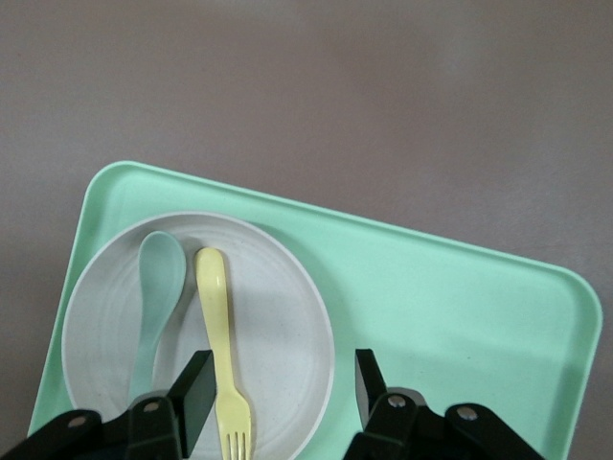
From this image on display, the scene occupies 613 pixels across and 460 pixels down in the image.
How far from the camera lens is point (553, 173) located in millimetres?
256

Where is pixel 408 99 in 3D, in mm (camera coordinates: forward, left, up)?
(269, -72, 96)

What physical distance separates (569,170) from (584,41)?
90 mm

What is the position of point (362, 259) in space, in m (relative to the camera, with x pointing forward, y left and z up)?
(0.268, -0.039, -0.020)

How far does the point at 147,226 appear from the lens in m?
0.262

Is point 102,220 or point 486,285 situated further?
point 102,220

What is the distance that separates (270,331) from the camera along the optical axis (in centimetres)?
27.4

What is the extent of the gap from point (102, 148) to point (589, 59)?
1.202ft

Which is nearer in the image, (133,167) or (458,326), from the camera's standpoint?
(458,326)

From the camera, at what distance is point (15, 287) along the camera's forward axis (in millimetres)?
302

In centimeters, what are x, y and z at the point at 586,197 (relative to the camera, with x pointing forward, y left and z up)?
(25.4, -19.2, 2.3)

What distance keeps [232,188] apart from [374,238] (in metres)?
0.111

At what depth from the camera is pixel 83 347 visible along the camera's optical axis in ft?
0.895

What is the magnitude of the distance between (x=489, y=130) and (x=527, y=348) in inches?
6.07

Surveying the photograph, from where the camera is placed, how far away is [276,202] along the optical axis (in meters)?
0.277

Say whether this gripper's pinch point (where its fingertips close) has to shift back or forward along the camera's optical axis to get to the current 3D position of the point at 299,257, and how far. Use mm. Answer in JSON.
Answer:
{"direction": "forward", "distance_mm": 110}

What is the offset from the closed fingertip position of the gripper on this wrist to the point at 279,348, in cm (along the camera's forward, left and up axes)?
(10.9, 1.1, -2.6)

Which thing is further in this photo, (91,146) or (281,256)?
(91,146)

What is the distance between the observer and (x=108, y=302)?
27.9 cm

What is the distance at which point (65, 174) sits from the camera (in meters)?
0.298

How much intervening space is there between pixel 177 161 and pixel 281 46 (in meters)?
0.119

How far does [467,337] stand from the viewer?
258mm

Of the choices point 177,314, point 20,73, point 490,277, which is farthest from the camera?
point 20,73

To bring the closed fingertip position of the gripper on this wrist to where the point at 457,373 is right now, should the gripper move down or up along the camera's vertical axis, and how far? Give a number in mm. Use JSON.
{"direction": "down", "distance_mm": 40}

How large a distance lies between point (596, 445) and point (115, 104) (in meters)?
0.431

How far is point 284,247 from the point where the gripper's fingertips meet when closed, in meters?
0.098

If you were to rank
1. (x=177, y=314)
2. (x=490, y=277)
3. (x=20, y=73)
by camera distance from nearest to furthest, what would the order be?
1. (x=490, y=277)
2. (x=177, y=314)
3. (x=20, y=73)
